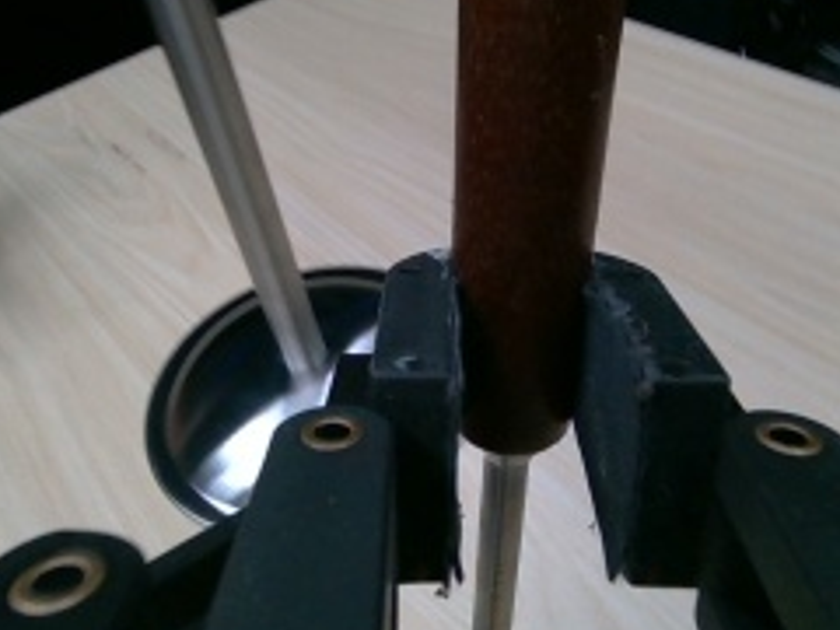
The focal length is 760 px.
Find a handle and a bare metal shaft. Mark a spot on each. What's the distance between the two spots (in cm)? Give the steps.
Handle: pixel (540, 99), depth ≈ 8.0 cm
Bare metal shaft: pixel (498, 554), depth ≈ 12.5 cm
Difference in the image plane ≈ 6.6 cm
Depth difference = 12.5 − 8.0 = 4.5 cm
Straight-line distance = √(difference in the image plane² + depth difference²) = √(6.6² + 4.5²) = 8.0 cm
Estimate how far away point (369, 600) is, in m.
0.051
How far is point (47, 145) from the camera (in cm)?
51.9
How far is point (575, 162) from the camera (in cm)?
8.4
